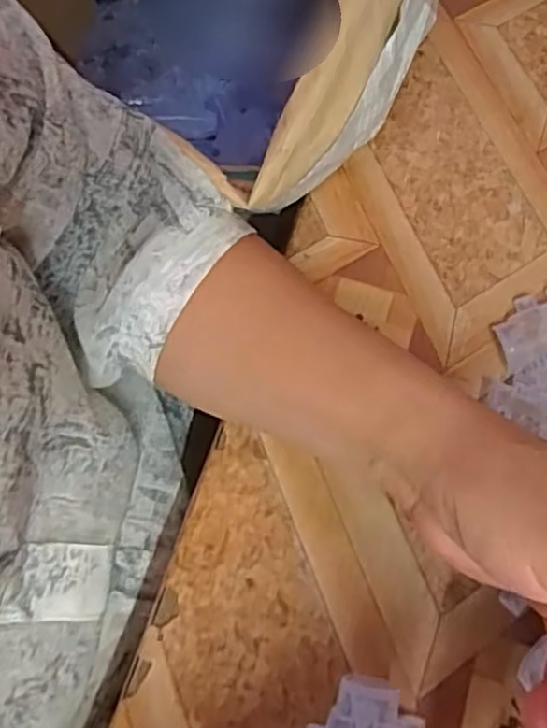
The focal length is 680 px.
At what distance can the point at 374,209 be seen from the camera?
36.3 centimetres

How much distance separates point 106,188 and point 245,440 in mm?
136

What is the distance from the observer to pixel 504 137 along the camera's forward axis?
35.9 cm

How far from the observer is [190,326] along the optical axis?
1.039ft

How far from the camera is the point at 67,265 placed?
0.318 meters

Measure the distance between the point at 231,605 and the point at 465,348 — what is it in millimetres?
152

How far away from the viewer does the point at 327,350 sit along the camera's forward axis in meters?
0.286

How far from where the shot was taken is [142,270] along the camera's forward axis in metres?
0.310

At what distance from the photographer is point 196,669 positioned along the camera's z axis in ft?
1.124

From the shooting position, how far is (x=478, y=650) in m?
0.325

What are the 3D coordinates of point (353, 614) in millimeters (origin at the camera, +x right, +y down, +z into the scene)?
(39, 102, 337)

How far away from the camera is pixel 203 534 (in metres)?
0.351

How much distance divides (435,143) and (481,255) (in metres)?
0.071

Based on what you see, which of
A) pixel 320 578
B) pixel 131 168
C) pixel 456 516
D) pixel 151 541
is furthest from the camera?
pixel 151 541

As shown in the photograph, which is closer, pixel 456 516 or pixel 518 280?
pixel 456 516

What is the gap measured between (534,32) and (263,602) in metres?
0.339

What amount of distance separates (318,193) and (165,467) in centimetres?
16.2

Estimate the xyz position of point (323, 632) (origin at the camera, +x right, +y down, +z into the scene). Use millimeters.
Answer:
(26, 108, 337)

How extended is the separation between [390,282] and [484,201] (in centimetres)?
7.0

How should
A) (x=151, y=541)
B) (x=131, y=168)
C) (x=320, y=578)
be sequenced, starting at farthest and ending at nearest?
1. (x=151, y=541)
2. (x=320, y=578)
3. (x=131, y=168)

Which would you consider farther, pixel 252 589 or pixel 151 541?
pixel 151 541

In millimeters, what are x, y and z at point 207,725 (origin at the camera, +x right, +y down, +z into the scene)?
(-20, 136, 339)
